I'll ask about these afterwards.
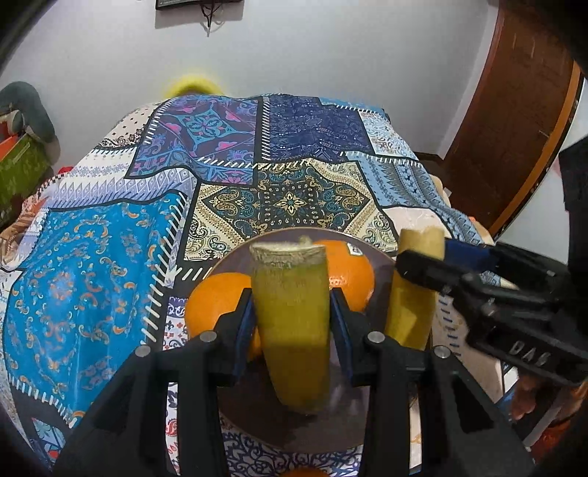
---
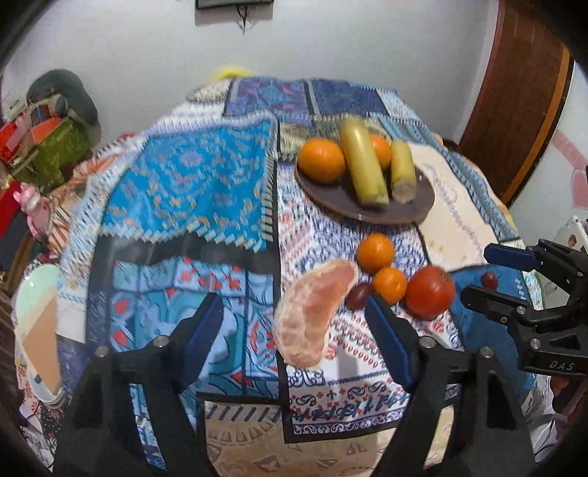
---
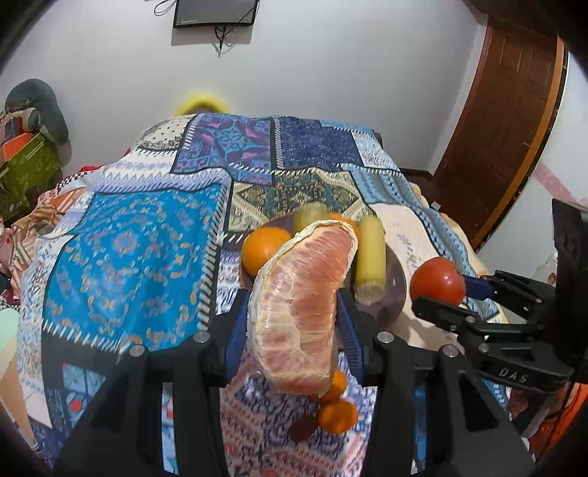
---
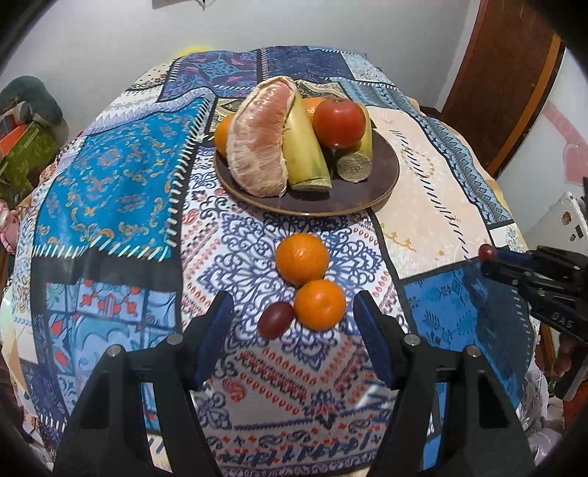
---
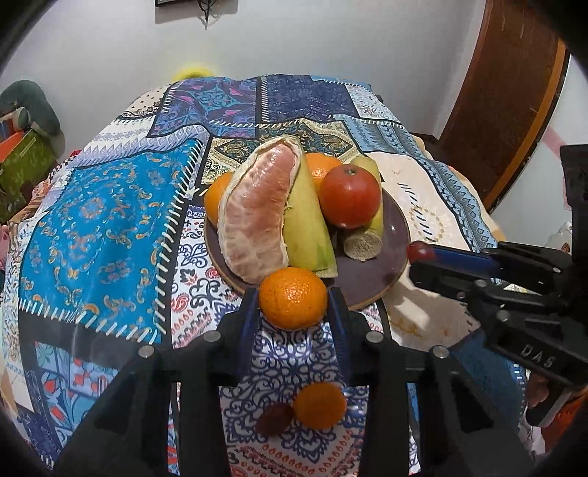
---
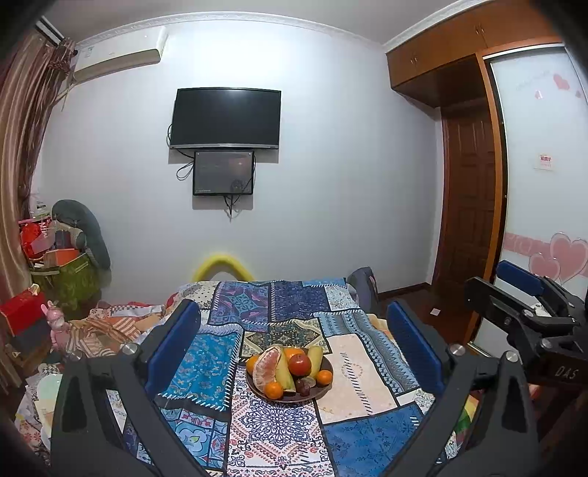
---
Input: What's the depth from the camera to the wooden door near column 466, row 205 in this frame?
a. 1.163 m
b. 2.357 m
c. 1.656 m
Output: c. 1.656 m
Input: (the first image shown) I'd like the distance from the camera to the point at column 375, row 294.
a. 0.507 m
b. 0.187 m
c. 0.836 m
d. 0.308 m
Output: b. 0.187 m
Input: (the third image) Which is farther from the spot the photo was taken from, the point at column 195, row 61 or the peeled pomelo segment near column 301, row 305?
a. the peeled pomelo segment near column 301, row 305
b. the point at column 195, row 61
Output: b. the point at column 195, row 61
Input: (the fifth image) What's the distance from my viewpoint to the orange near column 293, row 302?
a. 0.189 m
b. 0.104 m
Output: b. 0.104 m
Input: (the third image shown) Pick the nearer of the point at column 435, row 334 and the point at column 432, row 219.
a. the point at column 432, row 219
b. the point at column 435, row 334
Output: b. the point at column 435, row 334
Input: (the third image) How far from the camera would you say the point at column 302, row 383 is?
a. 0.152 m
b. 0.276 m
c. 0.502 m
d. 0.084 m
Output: d. 0.084 m
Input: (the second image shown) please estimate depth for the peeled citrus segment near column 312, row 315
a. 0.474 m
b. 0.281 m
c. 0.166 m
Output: c. 0.166 m
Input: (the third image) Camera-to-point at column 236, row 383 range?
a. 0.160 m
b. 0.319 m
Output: a. 0.160 m
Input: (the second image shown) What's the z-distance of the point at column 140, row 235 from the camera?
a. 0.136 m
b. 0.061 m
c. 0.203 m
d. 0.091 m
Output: c. 0.203 m
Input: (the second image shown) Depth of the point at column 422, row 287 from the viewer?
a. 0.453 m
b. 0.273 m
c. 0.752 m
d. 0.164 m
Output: d. 0.164 m
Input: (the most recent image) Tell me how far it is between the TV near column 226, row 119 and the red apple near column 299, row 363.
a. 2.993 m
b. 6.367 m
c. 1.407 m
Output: c. 1.407 m
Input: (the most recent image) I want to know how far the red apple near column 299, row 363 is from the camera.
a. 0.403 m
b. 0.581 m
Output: a. 0.403 m
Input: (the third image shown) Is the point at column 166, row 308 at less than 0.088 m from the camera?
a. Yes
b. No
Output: b. No
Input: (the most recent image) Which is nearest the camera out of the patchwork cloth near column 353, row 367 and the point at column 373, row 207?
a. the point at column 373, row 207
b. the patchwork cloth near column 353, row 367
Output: b. the patchwork cloth near column 353, row 367
